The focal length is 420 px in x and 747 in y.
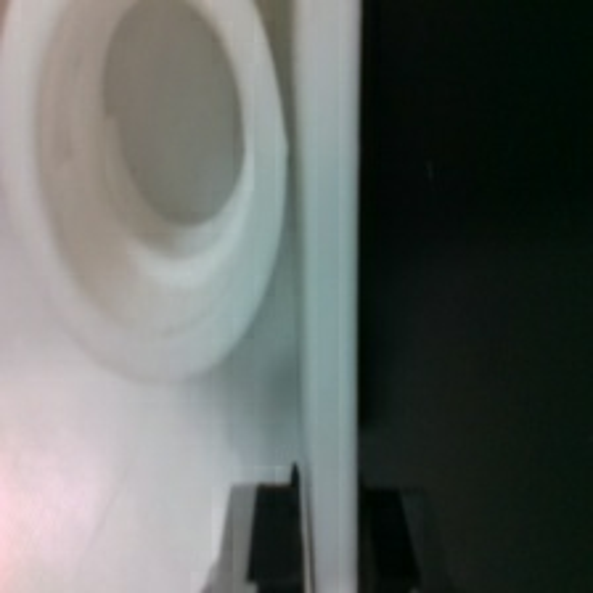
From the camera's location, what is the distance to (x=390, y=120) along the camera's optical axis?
84 millimetres

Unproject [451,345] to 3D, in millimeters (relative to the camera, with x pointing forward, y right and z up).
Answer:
(95, 34, -7)

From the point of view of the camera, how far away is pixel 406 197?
0.087m

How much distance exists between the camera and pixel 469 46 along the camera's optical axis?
8.2 cm

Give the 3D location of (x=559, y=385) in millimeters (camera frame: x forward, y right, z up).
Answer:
(100, 62, -13)

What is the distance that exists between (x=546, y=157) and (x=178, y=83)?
0.256ft

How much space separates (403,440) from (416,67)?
48 millimetres

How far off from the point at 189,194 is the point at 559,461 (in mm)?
98

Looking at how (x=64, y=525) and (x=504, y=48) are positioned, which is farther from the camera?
(x=64, y=525)

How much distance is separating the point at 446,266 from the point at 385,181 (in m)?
0.018

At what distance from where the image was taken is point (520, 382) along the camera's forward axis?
0.099m

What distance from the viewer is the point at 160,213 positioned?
94 mm

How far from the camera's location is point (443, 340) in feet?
0.311

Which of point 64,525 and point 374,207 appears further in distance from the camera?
point 64,525

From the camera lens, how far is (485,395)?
0.325 feet

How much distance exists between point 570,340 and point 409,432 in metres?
0.039

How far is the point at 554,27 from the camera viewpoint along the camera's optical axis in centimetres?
8.3

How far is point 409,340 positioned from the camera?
0.094 m

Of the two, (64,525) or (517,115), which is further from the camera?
(64,525)

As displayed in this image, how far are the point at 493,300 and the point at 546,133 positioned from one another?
22 millimetres

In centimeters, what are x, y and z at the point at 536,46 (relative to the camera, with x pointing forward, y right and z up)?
(8.3, 4.7, 2.7)
